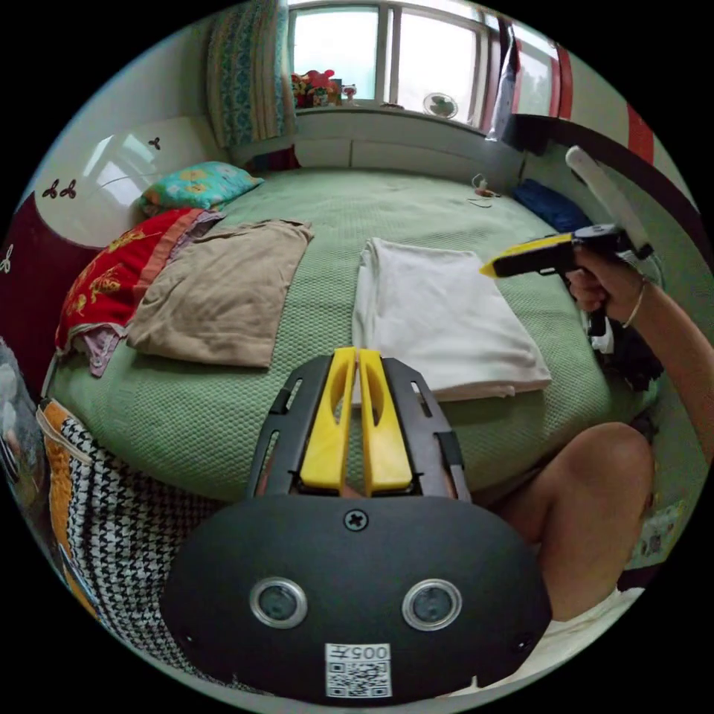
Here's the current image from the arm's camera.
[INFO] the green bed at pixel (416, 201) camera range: 719 mm
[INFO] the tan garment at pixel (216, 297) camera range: 305 mm
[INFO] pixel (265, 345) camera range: 301 mm
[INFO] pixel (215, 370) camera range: 284 mm
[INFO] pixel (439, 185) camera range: 1006 mm
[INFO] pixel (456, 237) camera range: 501 mm
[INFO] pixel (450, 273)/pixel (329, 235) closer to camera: pixel (450, 273)
